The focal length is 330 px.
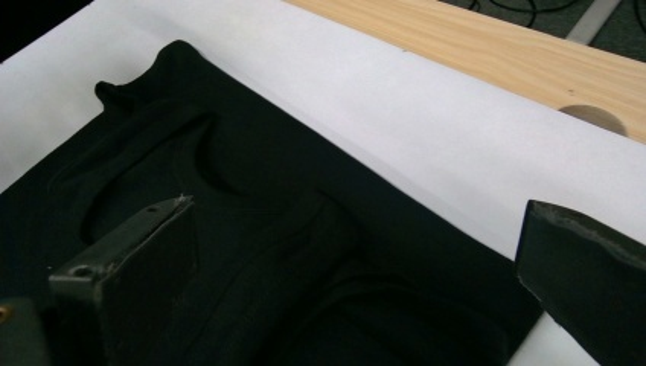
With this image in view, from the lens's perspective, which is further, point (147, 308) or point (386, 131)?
point (386, 131)

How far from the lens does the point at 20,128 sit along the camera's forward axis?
333 millimetres

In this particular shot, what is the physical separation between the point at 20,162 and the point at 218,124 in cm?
20.0

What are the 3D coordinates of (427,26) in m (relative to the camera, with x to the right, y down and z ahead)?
(0.104, -0.155, 0.326)

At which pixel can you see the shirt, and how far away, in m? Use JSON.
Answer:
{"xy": [252, 252], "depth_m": 0.217}

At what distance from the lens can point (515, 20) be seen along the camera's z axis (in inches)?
48.15

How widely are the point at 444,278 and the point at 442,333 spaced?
2.9 cm

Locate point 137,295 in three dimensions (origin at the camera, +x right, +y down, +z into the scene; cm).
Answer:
(-3.6, 2.2, 6.4)

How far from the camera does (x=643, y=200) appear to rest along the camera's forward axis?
0.19 metres

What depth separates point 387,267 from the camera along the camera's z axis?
19.3cm

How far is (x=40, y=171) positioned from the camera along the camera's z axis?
11.52 inches

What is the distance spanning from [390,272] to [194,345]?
0.12 m

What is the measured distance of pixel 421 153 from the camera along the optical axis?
0.23 m

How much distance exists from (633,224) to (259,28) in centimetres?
33.8

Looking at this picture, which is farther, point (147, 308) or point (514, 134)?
point (514, 134)

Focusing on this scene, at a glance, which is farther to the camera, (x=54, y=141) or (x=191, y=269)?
(x=54, y=141)

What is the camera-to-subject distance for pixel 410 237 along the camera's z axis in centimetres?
20.0

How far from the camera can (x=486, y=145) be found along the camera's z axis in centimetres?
22.7
